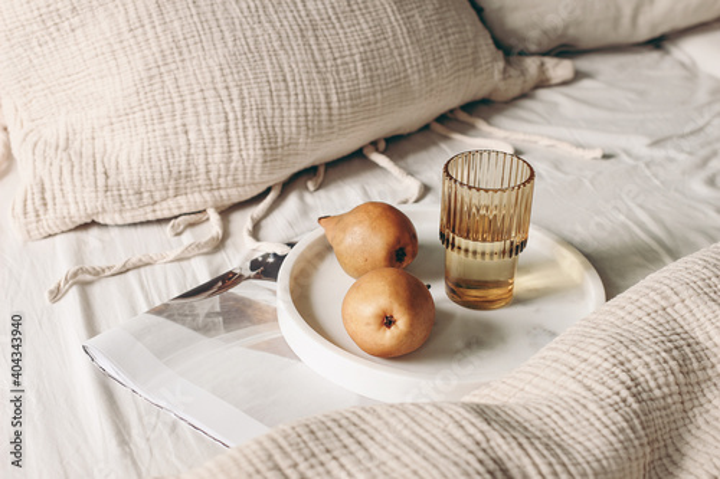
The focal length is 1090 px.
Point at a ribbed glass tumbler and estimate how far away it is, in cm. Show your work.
Location: (484, 225)
Edge pixels: (477, 308), (491, 151)
Size in pixels = √((491 - 477)² + (308 - 151)²) = 158 px
Real size ≈ 12.6 cm
Distance = focal length · real size / size in pixels = 1090 · 12.6 / 158 = 86.9 cm
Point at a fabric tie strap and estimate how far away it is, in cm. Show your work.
Location: (140, 259)
Edge pixels: (46, 294), (222, 232)
Size in pixels = √((222 - 46)² + (294 - 232)²) = 187 px
Real size ≈ 16.3 cm
Distance = focal length · real size / size in pixels = 1090 · 16.3 / 187 = 95.0 cm
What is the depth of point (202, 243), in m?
0.998
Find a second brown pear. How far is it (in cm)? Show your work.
Location: (370, 238)
Edge pixels: (326, 235), (416, 240)
Size in pixels = √((416 - 326)² + (240 - 235)²) = 90 px
Real size ≈ 7.4 cm
Distance = focal length · real size / size in pixels = 1090 · 7.4 / 90 = 89.6 cm
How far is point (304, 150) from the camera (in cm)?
105.9
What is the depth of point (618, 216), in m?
1.047
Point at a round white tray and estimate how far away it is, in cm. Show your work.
Location: (454, 328)
Edge pixels: (281, 328), (604, 299)
Size in pixels = √((604 - 281)² + (328 - 299)²) = 324 px
Real size ≈ 25.8 cm
Distance = focal length · real size / size in pixels = 1090 · 25.8 / 324 = 86.8 cm
